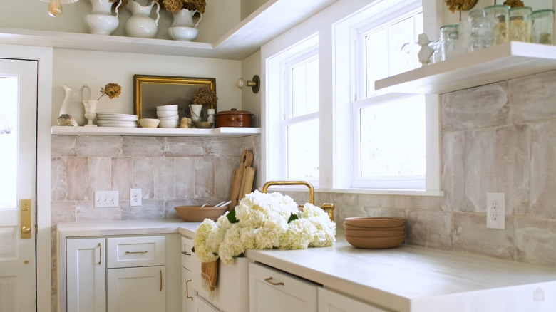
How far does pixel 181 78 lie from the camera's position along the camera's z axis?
4.02 m

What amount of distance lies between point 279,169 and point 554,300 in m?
2.40

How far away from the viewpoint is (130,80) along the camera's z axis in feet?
12.9

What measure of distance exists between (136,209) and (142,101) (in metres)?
0.74

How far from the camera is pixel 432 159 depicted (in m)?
2.20

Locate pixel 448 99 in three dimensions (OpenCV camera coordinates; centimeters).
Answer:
(63, -21, 212)

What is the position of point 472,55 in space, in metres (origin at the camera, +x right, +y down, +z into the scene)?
(0.54, -0.28, 1.58)

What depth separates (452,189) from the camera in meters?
2.10

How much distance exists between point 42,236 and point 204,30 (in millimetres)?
1790

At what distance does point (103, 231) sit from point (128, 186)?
64 centimetres

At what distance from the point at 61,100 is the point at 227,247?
6.62 feet

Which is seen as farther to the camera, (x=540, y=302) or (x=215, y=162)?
(x=215, y=162)

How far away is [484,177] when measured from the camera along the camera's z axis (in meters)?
1.95

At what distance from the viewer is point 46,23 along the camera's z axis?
372 centimetres

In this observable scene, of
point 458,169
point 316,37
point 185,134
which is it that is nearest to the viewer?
point 458,169

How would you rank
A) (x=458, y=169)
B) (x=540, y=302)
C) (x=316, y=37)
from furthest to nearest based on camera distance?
(x=316, y=37) > (x=458, y=169) > (x=540, y=302)

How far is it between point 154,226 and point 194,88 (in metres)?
1.12

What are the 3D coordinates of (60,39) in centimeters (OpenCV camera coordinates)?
(-136, -73, 355)

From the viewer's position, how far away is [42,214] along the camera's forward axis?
368 centimetres

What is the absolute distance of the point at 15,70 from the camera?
365 cm

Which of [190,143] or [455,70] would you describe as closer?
[455,70]

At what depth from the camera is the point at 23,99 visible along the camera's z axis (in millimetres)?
3666

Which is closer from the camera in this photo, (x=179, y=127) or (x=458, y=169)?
(x=458, y=169)
